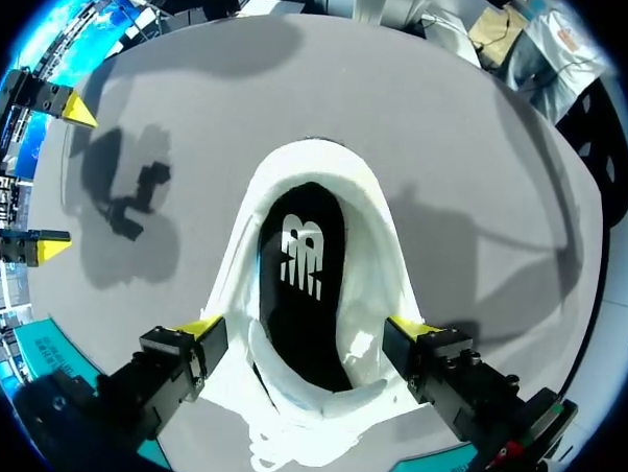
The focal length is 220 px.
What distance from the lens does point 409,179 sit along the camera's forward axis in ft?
0.619

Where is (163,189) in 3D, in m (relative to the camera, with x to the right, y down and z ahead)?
(-0.159, -0.050, 0.191)

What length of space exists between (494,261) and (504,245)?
0.025 metres

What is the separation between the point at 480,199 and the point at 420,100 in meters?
0.126

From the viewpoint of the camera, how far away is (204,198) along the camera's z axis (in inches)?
7.50

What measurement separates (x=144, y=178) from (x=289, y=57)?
8.43 inches

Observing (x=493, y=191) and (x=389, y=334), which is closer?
(x=389, y=334)

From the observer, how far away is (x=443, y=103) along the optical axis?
0.618 ft

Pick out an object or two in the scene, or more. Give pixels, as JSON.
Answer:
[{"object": "black insole", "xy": [303, 274]}]

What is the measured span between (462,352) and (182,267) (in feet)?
0.746

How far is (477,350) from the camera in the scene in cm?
18.5

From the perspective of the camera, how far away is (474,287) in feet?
0.611

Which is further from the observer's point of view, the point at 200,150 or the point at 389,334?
the point at 200,150

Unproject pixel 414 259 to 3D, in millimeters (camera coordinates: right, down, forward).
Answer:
(93, 21, 188)

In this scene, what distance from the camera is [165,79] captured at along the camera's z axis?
192 millimetres

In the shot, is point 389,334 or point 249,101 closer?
point 389,334

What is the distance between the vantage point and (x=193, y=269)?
19.0cm

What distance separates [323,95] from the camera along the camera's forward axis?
0.190 m
